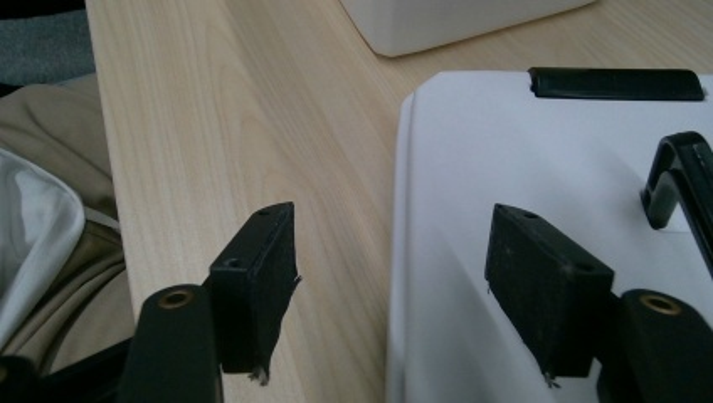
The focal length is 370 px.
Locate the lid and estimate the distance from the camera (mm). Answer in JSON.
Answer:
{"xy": [505, 151], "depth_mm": 142}

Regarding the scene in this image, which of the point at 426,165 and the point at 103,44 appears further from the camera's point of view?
the point at 103,44

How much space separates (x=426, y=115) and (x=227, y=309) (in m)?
0.12

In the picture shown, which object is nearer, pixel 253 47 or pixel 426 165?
pixel 426 165

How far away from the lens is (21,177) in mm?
254

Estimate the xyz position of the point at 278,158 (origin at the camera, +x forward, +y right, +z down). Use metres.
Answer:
(0.179, -0.038, -0.021)

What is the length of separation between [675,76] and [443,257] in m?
0.13

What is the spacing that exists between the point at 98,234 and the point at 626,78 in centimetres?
33.2

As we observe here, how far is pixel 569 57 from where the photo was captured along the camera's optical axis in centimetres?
20.5

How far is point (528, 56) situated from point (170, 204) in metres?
0.21

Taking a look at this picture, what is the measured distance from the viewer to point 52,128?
0.29 m

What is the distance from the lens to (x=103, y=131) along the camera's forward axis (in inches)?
11.52

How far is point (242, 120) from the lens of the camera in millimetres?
192

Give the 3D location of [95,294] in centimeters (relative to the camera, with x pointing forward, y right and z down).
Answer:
(24.2, -17.4, 6.2)

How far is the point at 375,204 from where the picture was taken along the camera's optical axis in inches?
6.50

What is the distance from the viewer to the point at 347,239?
0.16m

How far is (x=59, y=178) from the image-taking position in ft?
0.90

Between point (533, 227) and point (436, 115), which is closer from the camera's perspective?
point (533, 227)
